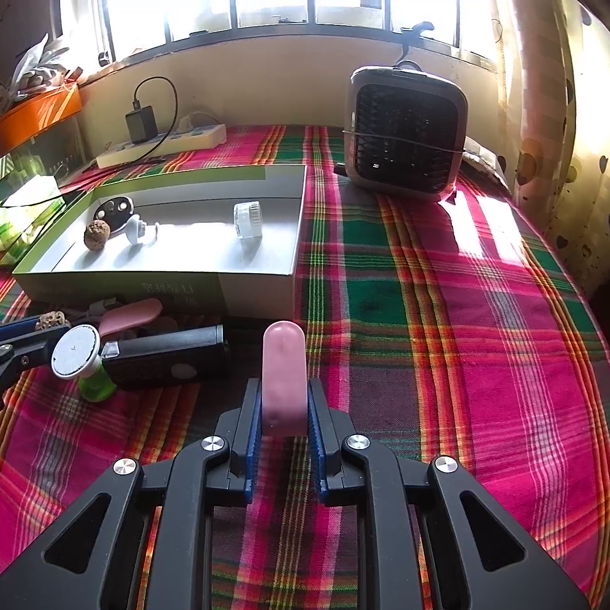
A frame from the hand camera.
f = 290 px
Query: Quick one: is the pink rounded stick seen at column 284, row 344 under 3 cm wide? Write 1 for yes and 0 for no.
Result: 1
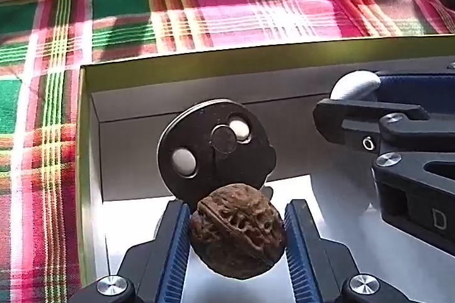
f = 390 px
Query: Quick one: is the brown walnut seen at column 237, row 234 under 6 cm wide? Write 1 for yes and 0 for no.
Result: 1
